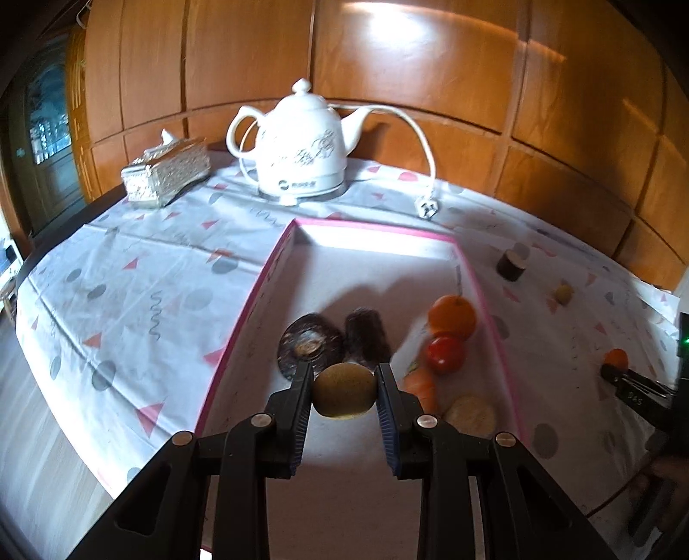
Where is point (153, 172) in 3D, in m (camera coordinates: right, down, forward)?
(-0.332, -0.226, 0.338)

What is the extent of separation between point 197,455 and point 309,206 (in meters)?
0.355

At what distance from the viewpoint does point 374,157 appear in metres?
0.465

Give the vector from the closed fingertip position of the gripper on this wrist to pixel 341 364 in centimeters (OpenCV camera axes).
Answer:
(0.0, -0.7, -2.0)

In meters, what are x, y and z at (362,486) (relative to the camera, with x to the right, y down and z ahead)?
(0.012, 0.106, 0.124)

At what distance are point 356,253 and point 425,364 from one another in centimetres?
14.8

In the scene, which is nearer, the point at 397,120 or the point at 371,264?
the point at 371,264

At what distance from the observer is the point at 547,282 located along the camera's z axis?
11.75 inches

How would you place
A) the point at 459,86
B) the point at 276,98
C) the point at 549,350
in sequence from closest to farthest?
the point at 549,350, the point at 459,86, the point at 276,98

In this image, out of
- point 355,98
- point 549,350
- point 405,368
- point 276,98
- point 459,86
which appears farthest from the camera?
point 276,98

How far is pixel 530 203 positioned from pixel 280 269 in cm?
49.6

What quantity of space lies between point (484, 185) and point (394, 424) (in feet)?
1.687

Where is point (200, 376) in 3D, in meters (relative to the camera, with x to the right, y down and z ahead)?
(-0.103, 0.055, 0.168)

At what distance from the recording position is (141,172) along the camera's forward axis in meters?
0.332

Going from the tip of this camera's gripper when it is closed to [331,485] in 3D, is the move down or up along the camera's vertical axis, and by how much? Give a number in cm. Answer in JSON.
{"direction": "down", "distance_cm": 7.0}

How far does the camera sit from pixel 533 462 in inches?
1.99

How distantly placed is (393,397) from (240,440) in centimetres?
5.5

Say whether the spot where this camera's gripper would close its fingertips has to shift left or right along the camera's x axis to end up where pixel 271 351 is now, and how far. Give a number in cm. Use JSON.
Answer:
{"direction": "left", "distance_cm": 5.2}

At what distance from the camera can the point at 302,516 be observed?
108 millimetres

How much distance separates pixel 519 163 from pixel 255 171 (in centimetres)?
51.5

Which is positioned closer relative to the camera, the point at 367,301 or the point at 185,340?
the point at 185,340

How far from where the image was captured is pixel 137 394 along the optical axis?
0.145m

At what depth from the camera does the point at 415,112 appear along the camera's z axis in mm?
384

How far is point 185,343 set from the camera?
0.188m

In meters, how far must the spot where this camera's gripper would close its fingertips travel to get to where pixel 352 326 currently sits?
0.037

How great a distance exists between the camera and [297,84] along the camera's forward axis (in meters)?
0.296

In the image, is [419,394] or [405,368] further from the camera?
[405,368]
